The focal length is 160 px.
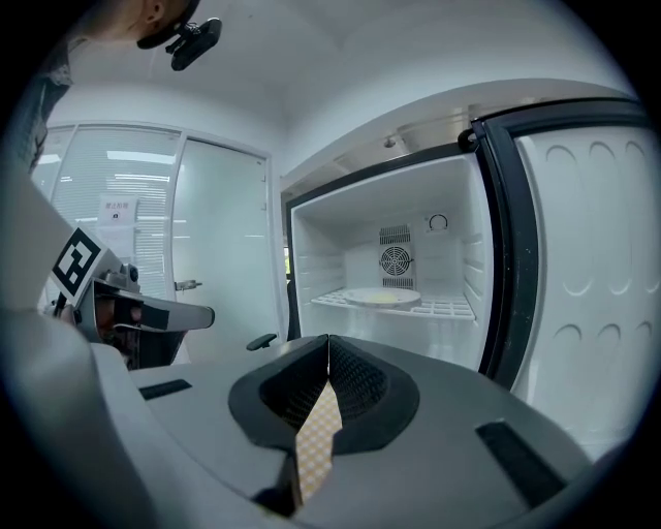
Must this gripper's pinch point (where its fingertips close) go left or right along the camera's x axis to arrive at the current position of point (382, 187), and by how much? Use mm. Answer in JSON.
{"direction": "right", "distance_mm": 99}

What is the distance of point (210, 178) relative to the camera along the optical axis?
42.92 inches

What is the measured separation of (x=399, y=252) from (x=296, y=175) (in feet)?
5.556

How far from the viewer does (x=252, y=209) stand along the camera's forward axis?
55.75 inches

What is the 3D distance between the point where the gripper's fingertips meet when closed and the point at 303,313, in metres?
0.292

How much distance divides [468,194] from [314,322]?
1.411ft

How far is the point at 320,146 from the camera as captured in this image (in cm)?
129.1

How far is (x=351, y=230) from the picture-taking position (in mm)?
504

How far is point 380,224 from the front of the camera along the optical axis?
1.456 feet

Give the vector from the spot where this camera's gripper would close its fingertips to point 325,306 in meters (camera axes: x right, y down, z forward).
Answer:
(-0.009, 0.076, 0.337)

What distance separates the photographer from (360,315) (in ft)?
1.644

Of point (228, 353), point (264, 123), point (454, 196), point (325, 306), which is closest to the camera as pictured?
point (454, 196)

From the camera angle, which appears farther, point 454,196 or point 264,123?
point 264,123

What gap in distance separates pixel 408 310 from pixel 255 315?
1.483 metres

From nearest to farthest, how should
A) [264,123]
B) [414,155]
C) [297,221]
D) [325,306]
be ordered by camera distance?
[414,155]
[297,221]
[325,306]
[264,123]

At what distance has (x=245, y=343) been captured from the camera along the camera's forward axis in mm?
1270

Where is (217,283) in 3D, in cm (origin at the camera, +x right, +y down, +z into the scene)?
(-96.1, 18.5, 114.7)

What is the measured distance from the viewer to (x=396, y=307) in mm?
277

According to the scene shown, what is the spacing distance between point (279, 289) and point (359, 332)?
1229mm

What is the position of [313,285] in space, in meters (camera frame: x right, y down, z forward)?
(-0.047, 0.064, 0.410)

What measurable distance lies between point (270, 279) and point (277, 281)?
0.254 ft

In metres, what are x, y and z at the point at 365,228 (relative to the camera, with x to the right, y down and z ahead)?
(0.105, -0.102, 0.475)

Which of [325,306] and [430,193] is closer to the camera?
[430,193]

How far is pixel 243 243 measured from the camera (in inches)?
52.79

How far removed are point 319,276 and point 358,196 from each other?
0.233 metres

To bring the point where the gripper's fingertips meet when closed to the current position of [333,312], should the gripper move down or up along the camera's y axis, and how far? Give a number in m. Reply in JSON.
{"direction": "down", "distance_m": 0.103}

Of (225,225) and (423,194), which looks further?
(225,225)
